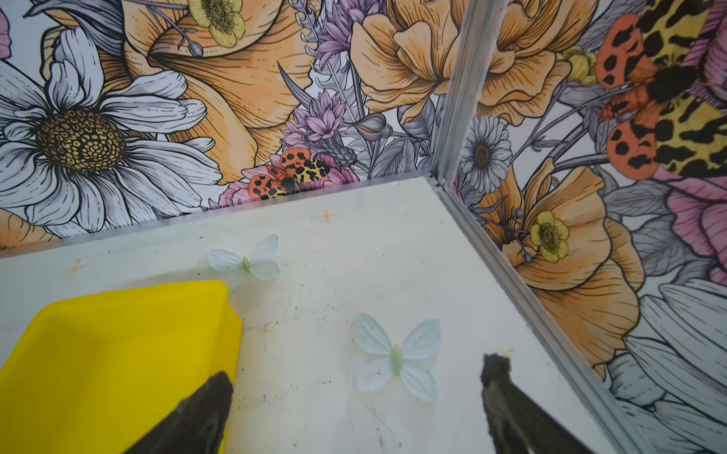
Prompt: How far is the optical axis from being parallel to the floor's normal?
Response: 45°

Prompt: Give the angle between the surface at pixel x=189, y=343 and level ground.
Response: 5°

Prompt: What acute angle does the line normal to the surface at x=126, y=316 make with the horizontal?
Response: 1°

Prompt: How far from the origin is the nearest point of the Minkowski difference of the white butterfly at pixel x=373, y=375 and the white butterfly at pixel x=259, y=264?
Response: 5.1 inches

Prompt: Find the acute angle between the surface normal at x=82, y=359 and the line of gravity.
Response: 89°

